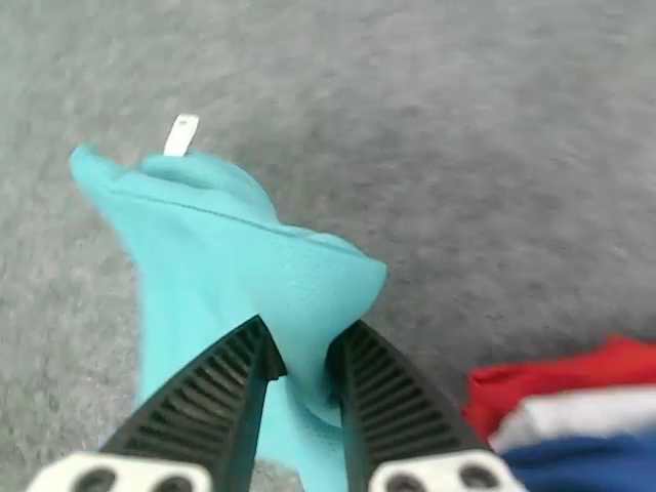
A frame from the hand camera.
> the depth at the surface at (633, 362)? No need to be exact. Spell it out.
Two hundred nineteen millimetres
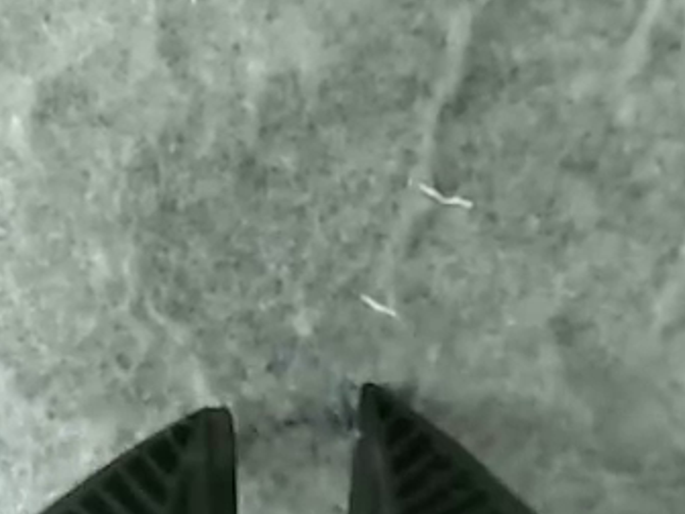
> the depth at the surface at (606, 86)? No need to be exact. Spell it out.
One hundred thirteen millimetres
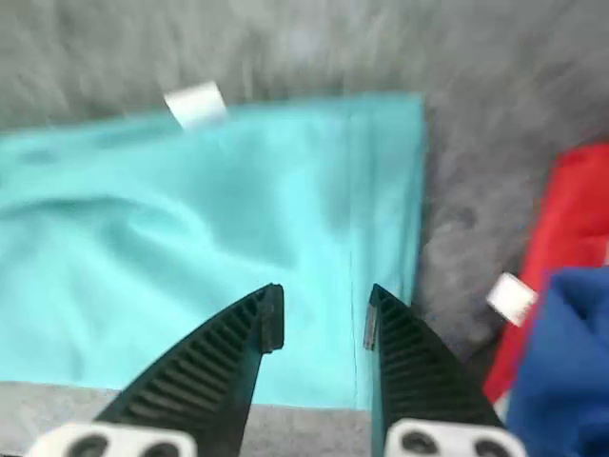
> the depth at the surface at (362, 151)? No need to be exact. Spell it out.
One hundred thirty-nine millimetres
